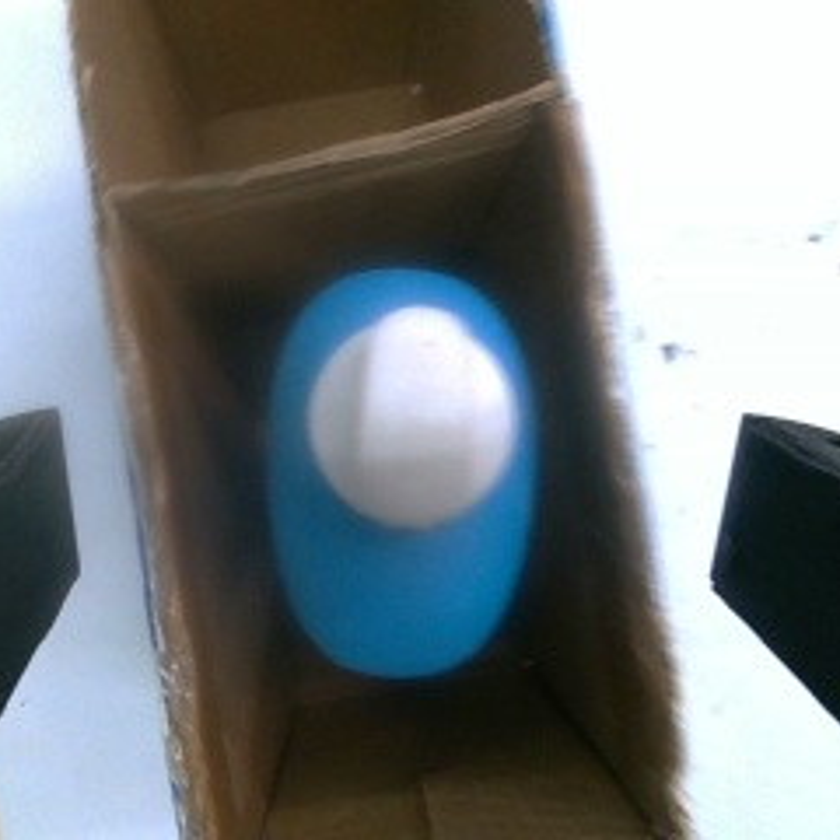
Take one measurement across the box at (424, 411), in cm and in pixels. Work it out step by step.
Real size ≈ 9.5 cm
Edges: (134, 452), (612, 385)
Size in the image = √((612 - 134)² + (452 - 385)²) = 483 px
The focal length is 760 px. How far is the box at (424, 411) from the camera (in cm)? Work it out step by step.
Distance from the camera = focal length · real size / size in the image = 760 · 9.5 / 483 = 14.9 cm
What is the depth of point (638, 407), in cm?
30.8
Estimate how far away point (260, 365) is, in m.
0.284
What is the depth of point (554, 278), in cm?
16.3
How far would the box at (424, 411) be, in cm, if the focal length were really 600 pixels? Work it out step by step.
Distance from the camera = focal length · real size / size in the image = 600 · 9.5 / 483 = 11.8 cm
